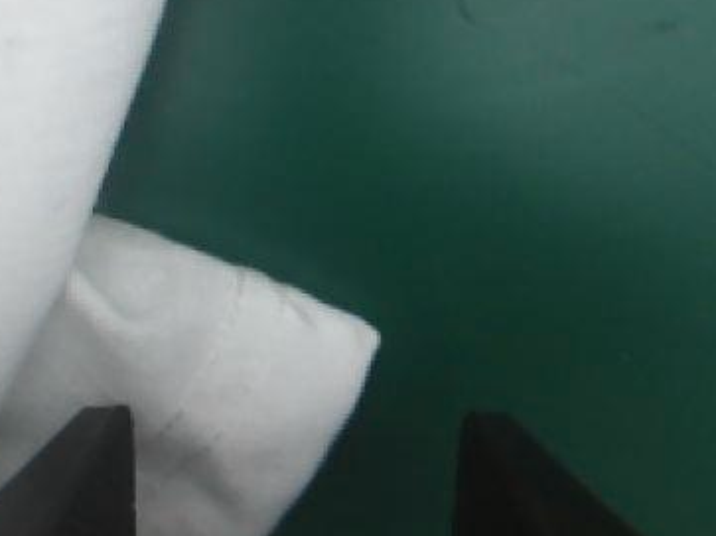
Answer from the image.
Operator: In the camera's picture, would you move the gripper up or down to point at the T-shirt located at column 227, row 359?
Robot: Up.
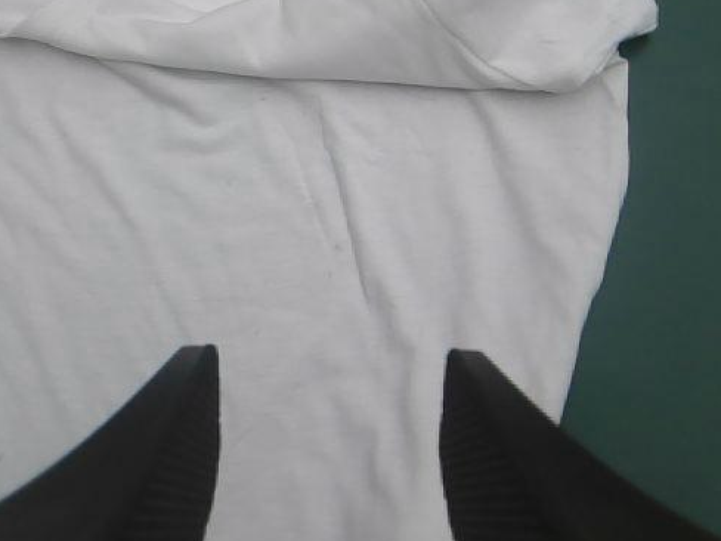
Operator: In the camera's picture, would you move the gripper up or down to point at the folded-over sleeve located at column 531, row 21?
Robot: Up.
